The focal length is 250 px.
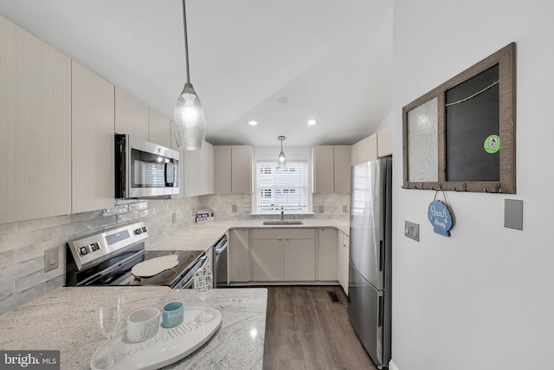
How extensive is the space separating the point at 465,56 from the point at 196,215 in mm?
3628

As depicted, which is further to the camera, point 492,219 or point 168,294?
point 168,294

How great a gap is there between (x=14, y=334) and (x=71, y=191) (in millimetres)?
611

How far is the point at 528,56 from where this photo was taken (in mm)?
870

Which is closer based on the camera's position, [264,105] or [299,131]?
[264,105]

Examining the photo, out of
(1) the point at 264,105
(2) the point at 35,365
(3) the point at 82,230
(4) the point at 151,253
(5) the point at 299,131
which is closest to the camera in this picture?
(2) the point at 35,365

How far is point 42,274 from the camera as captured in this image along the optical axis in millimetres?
1379

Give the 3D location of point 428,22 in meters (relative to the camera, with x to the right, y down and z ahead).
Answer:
(0.86, -0.92, 1.42)

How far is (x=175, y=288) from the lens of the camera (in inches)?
63.3

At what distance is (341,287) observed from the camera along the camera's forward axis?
3545 millimetres

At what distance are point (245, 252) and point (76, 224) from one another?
2.29 meters

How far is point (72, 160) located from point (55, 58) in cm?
44

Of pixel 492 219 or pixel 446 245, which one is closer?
pixel 492 219

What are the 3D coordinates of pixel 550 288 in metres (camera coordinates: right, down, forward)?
(0.86, 0.33, 0.79)

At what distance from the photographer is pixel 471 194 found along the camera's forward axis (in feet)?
3.67

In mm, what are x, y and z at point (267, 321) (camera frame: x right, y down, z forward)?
(-98, 1477, 2715)

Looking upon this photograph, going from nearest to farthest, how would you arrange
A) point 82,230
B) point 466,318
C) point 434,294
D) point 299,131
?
1. point 466,318
2. point 434,294
3. point 82,230
4. point 299,131

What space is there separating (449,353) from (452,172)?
893mm

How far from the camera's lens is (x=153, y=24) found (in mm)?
1403

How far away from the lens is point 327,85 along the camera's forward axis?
275 centimetres

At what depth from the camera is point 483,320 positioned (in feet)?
3.42

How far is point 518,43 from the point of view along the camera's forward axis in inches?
35.7

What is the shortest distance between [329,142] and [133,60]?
3014 millimetres
